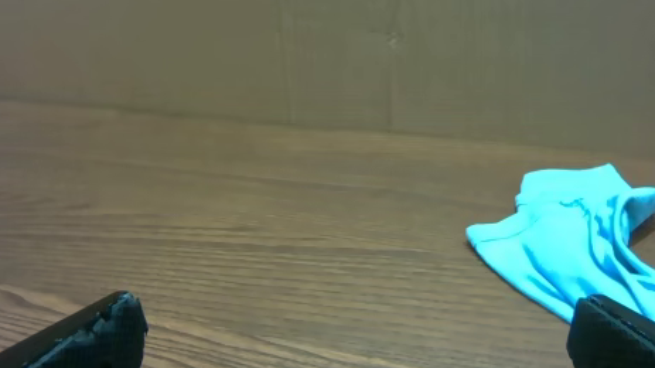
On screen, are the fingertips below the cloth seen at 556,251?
yes

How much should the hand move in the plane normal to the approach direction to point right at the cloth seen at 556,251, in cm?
right 15.8 centimeters; down 15.5 centimeters

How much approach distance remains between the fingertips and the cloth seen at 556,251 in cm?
about 22.9 centimeters

